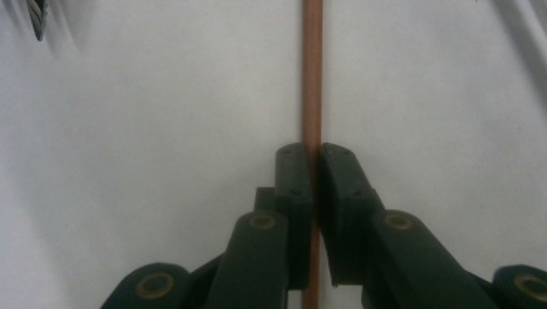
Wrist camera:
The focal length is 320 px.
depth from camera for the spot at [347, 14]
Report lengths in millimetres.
111 mm.
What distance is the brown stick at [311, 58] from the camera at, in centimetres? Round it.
11 cm.
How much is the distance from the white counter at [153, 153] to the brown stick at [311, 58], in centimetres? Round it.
6 cm.
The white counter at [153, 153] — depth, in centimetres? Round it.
11 cm.
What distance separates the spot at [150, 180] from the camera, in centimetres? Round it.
11 cm.
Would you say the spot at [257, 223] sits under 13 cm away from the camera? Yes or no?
Yes.
